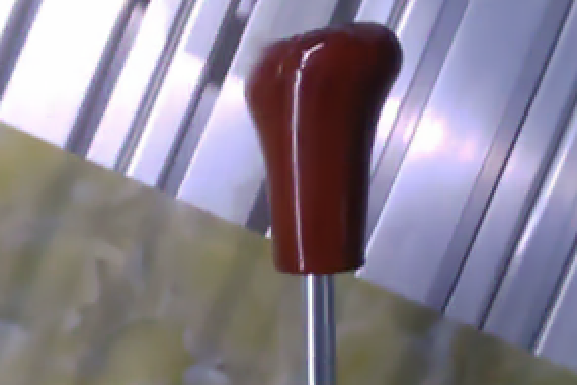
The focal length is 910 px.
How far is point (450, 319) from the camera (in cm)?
37.1
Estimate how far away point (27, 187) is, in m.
0.37
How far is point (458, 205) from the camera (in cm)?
37.4
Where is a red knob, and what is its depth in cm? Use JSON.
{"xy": [322, 78], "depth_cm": 25.9}
